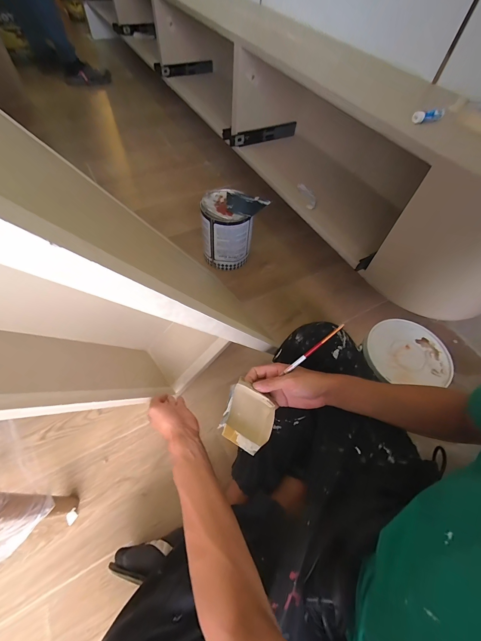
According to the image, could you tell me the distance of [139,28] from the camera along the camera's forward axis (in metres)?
1.489

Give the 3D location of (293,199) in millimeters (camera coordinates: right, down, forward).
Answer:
(162, -368, 833)

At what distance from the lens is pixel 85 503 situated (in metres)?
0.572

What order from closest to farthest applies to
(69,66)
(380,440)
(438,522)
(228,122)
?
1. (438,522)
2. (380,440)
3. (228,122)
4. (69,66)

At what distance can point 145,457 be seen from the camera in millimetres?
623

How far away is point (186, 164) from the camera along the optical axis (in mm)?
1231

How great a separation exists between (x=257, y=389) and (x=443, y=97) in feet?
2.917

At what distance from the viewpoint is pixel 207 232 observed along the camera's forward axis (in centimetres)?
82.6

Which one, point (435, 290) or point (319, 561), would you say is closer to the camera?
point (319, 561)

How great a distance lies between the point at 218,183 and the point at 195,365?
34.46 inches

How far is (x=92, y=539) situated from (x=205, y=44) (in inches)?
67.69

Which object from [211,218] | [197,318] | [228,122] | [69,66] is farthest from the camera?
[69,66]

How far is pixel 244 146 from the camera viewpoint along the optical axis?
3.271ft

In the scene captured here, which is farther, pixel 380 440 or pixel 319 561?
pixel 380 440

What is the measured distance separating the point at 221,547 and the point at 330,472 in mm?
208

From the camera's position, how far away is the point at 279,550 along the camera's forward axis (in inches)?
17.43

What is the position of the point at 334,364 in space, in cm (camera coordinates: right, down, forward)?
(17.7, 8.2, 51.3)

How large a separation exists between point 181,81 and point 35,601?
1.768 meters

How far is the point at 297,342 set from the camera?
1.809ft

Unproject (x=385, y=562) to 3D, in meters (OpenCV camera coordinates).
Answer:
(0.186, 0.311, 0.350)

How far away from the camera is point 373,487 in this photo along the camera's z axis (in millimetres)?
450

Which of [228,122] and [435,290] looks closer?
[435,290]

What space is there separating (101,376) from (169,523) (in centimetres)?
34.6
